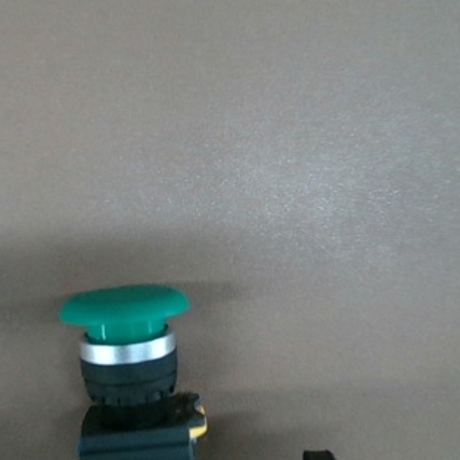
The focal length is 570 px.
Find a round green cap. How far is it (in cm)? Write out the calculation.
Location: (129, 313)
Opposite edges: (64, 322), (186, 308)
Span in pixels = √((186 - 64)² + (322 - 308)²) = 123 px
Physical span ≈ 3.7 cm
Distance from the camera = focal length · physical span / span in pixels = 570 · 3.7 / 123 = 17.1 cm
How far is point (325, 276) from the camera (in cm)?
19.1
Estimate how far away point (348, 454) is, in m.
0.19
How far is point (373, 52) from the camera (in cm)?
18.8
